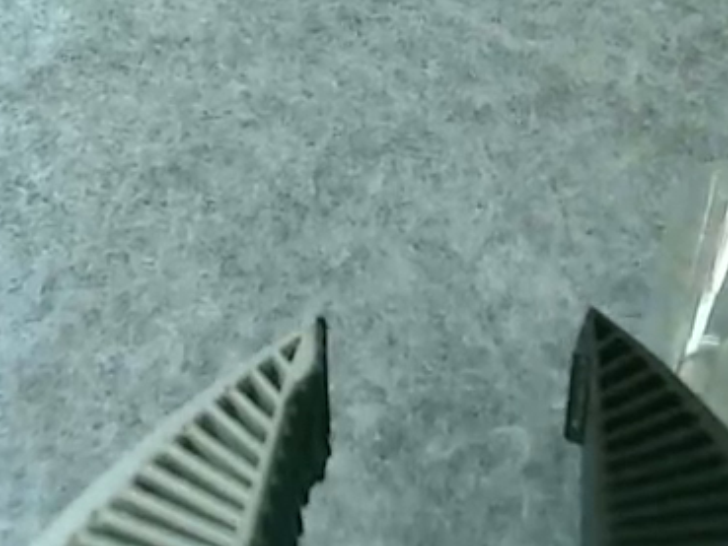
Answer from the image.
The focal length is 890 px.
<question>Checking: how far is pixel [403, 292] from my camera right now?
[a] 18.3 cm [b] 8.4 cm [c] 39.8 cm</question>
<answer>[a]</answer>
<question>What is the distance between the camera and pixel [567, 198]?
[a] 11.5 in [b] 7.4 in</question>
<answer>[b]</answer>
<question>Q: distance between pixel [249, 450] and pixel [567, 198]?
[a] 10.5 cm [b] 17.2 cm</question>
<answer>[a]</answer>
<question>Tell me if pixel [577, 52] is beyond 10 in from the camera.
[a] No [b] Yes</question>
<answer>[a]</answer>
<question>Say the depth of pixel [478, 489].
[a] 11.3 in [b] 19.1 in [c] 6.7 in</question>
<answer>[c]</answer>
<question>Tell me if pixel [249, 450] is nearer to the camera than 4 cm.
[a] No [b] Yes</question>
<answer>[a]</answer>
